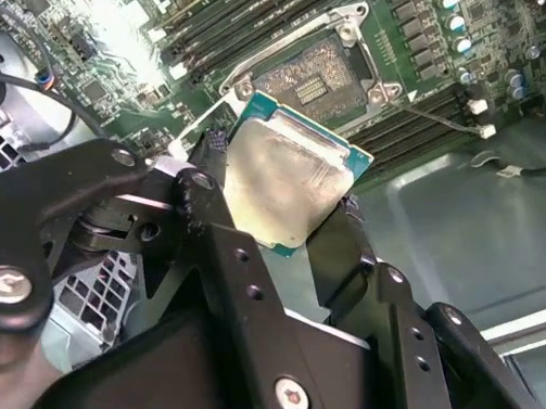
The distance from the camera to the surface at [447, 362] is 4 inches.
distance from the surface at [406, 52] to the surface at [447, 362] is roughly 8 inches
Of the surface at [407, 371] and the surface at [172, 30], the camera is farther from the surface at [172, 30].
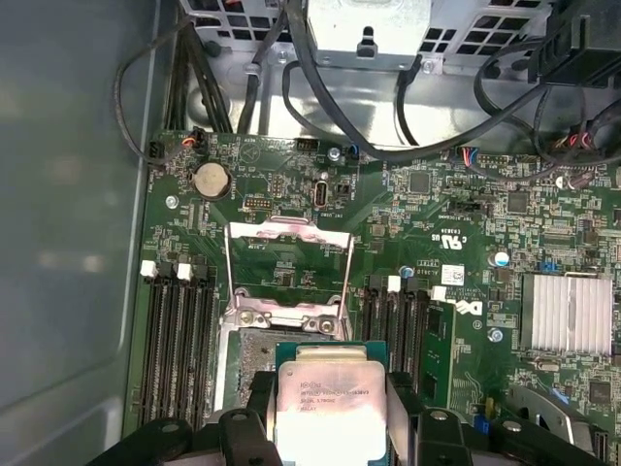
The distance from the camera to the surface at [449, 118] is 10 inches.
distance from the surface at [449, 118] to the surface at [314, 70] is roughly 5 inches
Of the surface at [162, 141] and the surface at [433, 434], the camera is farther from the surface at [162, 141].
